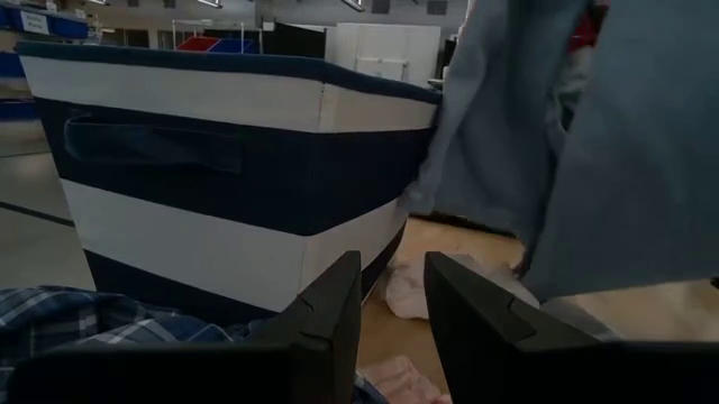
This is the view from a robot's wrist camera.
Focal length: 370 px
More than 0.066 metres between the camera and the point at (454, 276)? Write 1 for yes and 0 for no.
1
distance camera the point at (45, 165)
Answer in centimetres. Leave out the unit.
365.3
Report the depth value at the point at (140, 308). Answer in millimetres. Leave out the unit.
233
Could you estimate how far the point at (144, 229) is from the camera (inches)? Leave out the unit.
10.6
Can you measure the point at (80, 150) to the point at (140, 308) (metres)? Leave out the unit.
0.103
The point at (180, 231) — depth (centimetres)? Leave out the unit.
25.6
